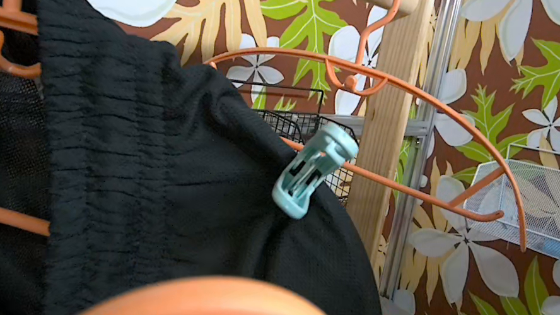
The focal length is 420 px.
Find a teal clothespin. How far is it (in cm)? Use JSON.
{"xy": [328, 149], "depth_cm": 13.8}
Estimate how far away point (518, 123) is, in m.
0.835
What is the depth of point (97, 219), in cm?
16.6
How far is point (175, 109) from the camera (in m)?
0.175
